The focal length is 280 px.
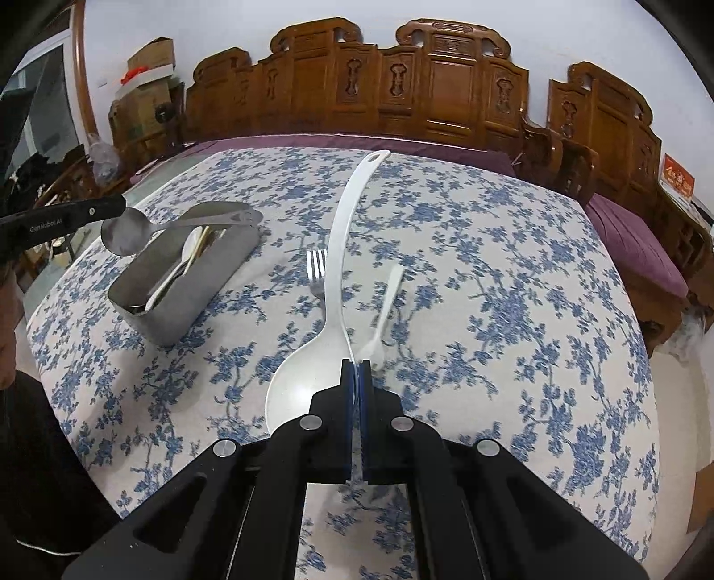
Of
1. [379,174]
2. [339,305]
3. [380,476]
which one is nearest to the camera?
[380,476]

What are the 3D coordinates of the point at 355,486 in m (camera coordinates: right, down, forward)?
(0.000, 0.133, 0.164)

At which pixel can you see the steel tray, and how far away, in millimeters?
(187, 286), 248 millimeters

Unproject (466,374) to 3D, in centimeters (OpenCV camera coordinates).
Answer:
(9.7, 6.5, 22.1)

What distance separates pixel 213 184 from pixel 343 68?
1010 mm

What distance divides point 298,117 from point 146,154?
3.567 ft

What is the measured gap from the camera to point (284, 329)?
0.26 metres

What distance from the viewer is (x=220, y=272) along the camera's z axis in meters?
0.30

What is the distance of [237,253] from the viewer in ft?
1.04

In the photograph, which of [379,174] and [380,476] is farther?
[379,174]

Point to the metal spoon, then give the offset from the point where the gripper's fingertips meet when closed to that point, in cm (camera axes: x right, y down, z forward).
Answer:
(128, 234), offset (-19.0, -9.2, 3.7)

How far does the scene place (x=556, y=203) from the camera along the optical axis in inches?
17.97

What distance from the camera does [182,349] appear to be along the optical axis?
0.805 feet

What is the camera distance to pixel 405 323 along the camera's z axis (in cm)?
26.3

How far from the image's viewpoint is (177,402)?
20.5 centimetres

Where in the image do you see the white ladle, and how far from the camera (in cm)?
(340, 250), 12.6 cm

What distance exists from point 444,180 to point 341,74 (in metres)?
1.04

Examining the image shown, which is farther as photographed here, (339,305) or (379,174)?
(379,174)

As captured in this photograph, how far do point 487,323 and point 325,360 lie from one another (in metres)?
0.19

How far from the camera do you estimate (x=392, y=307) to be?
0.28m
